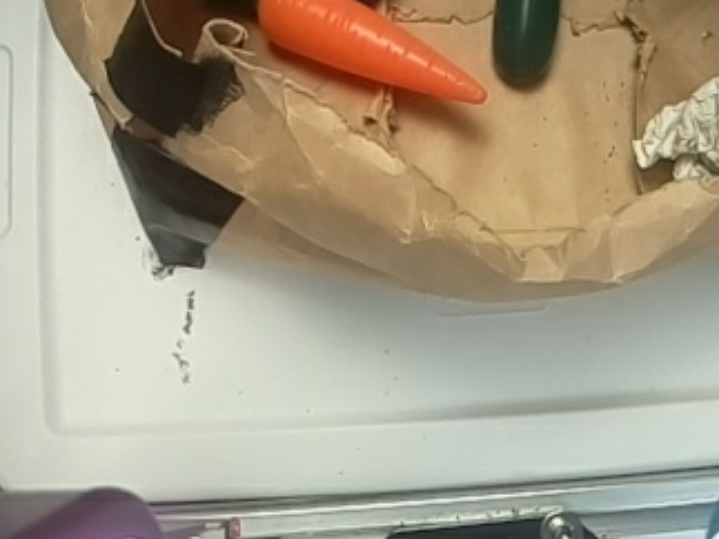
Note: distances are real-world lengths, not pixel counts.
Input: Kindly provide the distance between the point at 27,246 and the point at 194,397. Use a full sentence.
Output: Going straight from the point at 27,246 to the point at 194,397 covers 9.2 cm.
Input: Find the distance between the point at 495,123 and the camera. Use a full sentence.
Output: Seen from the camera, the point at 495,123 lies at a depth of 29.2 cm.
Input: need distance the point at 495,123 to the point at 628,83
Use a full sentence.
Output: The point at 495,123 and the point at 628,83 sit about 5.7 cm from each other.
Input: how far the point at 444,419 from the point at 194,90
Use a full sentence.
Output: Measured point to point, the point at 444,419 and the point at 194,90 are 16.2 cm apart.
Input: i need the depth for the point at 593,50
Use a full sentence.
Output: In camera coordinates, the point at 593,50 has a depth of 29.2 cm.
